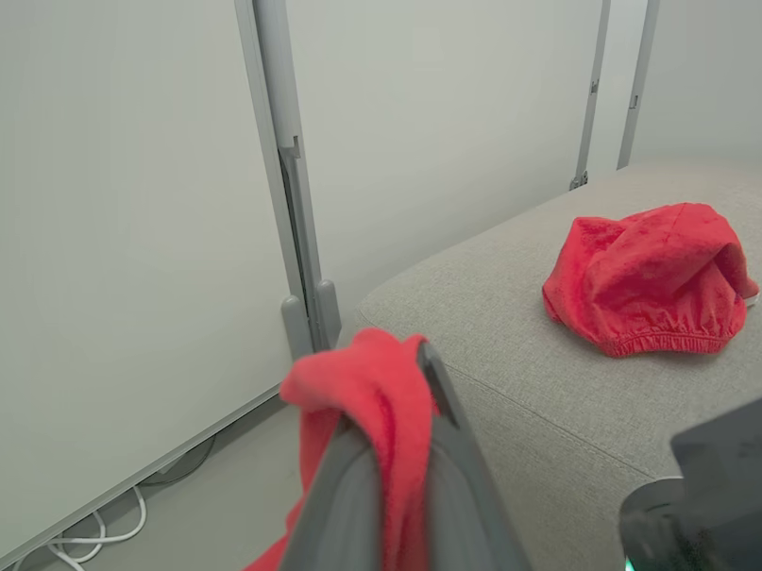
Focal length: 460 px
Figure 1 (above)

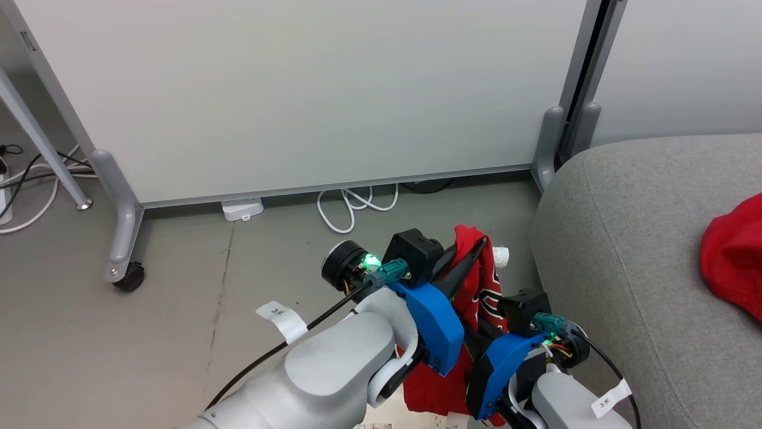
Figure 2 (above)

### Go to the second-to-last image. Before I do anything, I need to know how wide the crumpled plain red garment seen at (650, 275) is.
129 mm

